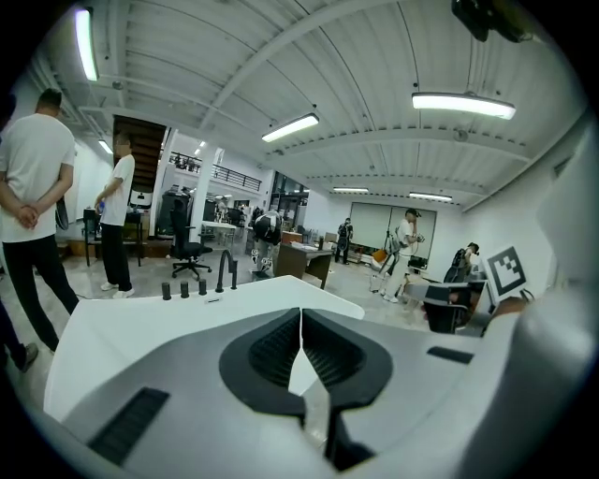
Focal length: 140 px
> Tell me the distance between the camera and the surface at column 241, row 112. Give it in meters.
1.96 metres
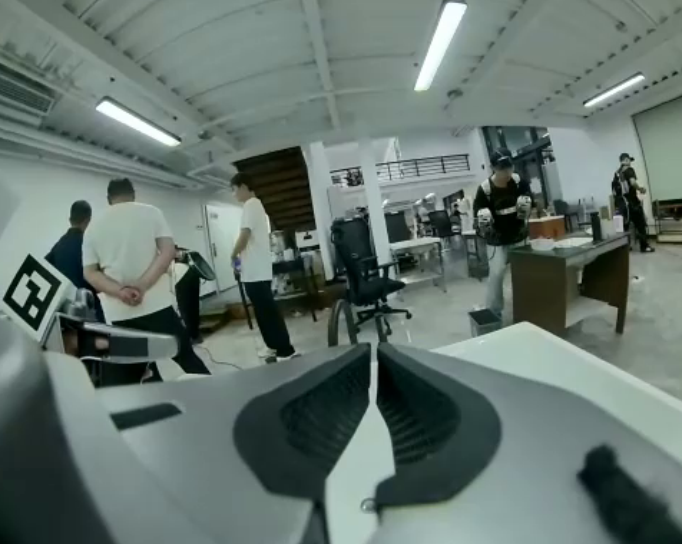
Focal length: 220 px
> Tell me the distance between the camera and the surface at column 324, row 73. Give it in meters.
1.69 metres
